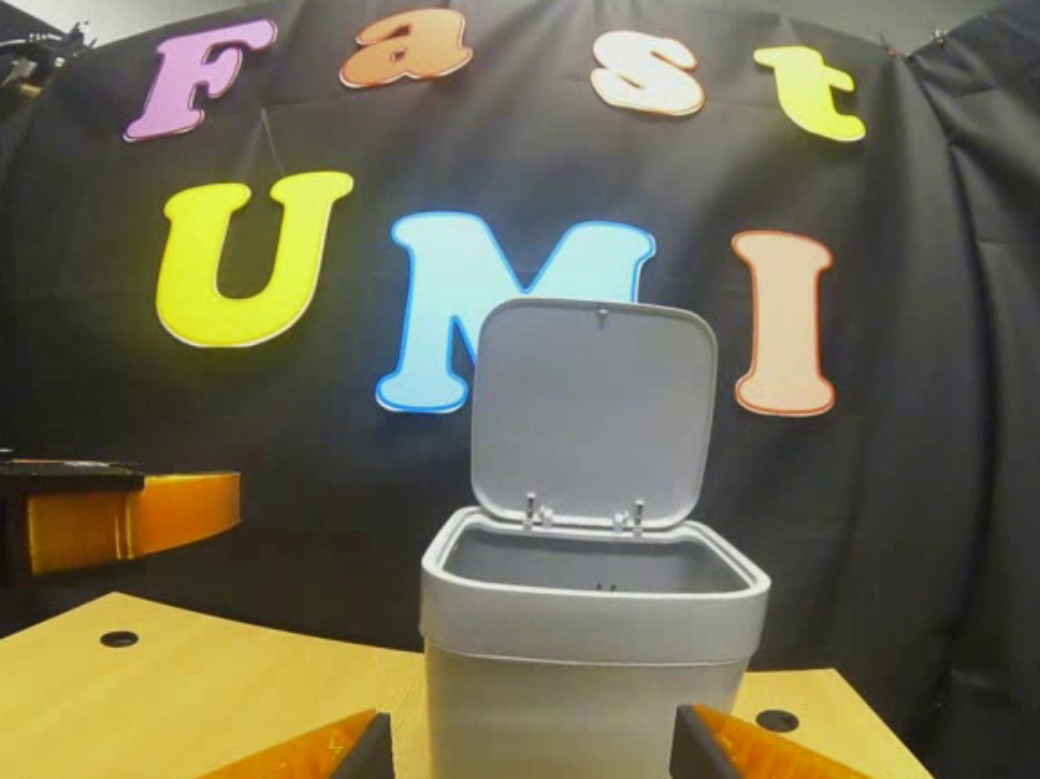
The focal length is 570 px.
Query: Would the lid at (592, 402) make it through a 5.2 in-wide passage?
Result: No.
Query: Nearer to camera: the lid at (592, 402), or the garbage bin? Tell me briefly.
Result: The garbage bin.
